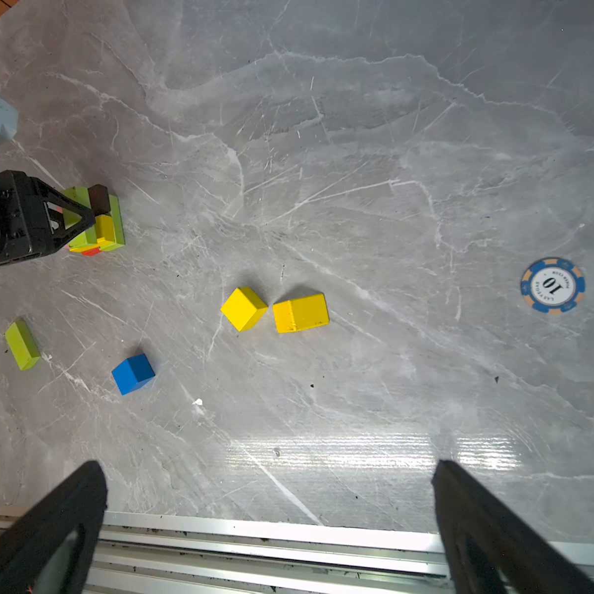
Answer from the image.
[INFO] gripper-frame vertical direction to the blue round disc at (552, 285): down
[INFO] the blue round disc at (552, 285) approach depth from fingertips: 168 mm
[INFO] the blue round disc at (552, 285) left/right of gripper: right
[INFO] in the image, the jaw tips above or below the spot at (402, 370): below
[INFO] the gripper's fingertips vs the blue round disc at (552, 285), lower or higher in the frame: lower
